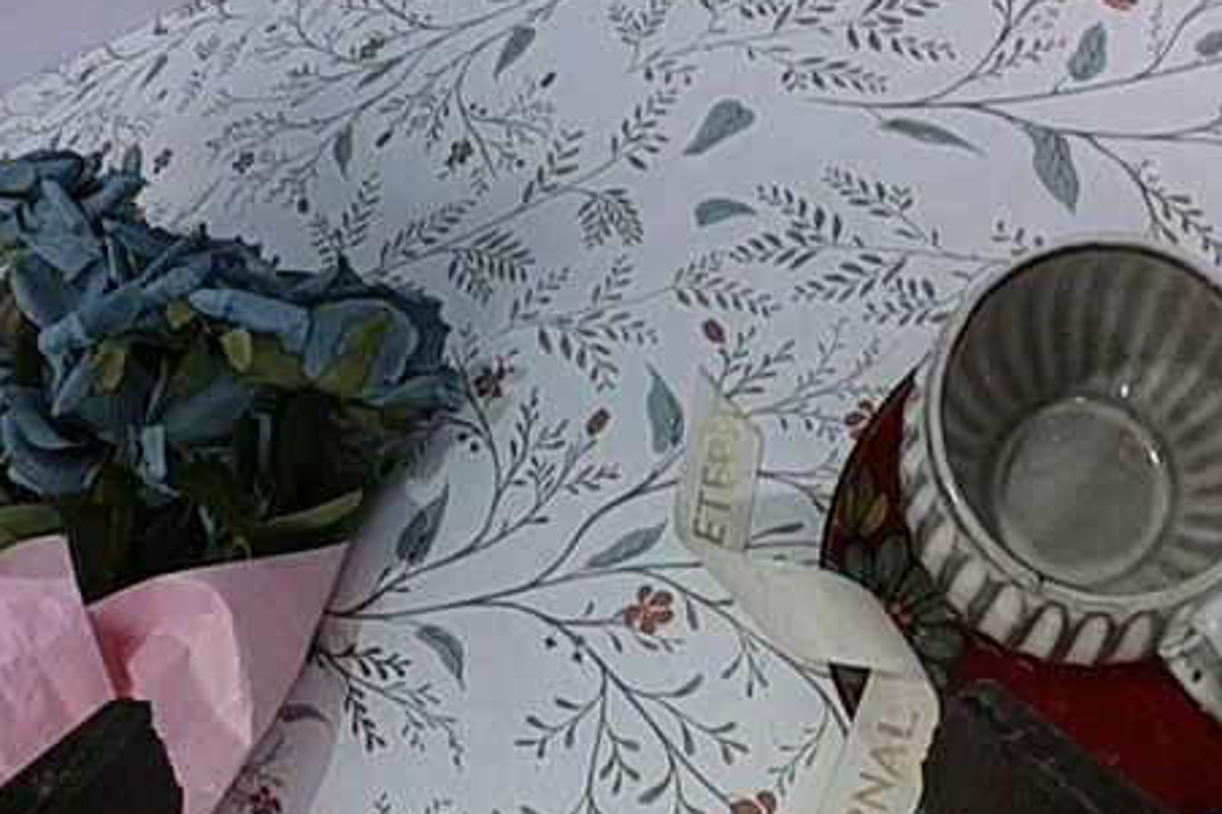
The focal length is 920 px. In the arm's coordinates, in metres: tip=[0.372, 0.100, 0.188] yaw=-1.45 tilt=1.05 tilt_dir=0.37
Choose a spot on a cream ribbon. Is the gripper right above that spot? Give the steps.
Cream ribbon: at (815, 615)
Going straight down, the gripper lands at: (801, 761)
Offset right in the picture ≈ 0.013 m
Offset up in the picture ≈ 0.038 m
Picture right, in the arm's axes = (cos(yaw), sin(yaw)) = (cos(-1.45), sin(-1.45)) = (0.121, -0.993)
Picture up, in the arm's axes = (-sin(yaw), cos(yaw)) = (0.993, 0.121)
Move = offset right * picture right + offset up * picture up = 0.013 * (0.121, -0.993) + 0.038 * (0.993, 0.121) = (0.039, -0.008) m
Target = tip + move = (0.372, 0.100) + (0.039, -0.008) = (0.411, 0.092) m
Length of the move = sqrt(0.039^2 + (-0.008)^2) = 0.040 m
Lined up (within 0.02 m)? 0.040 >= 0.02, so no
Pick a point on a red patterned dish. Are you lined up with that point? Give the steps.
Red patterned dish: at (1126, 715)
Going straight down, the gripper lands at: (801, 761)
Offset right in the picture ≈ 0.092 m
Offset up in the picture ≈ -0.004 m
Picture right, in the arm's axes = (cos(yaw), sin(yaw)) = (cos(-1.45), sin(-1.45)) = (0.121, -0.993)
Picture up, in the arm's axes = (-sin(yaw), cos(yaw)) = (0.993, 0.121)
Move = offset right * picture right + offset up * picture up = 0.092 * (0.121, -0.993) + (-0.004) * (0.993, 0.121) = (0.007, -0.092) m
Target = tip + move = (0.372, 0.100) + (0.007, -0.092) = (0.379, 0.008) m
Length of the move = sqrt(0.007^2 + (-0.092)^2) = 0.092 m
Lined up (within 0.02 m)? 0.092 >= 0.02, so no
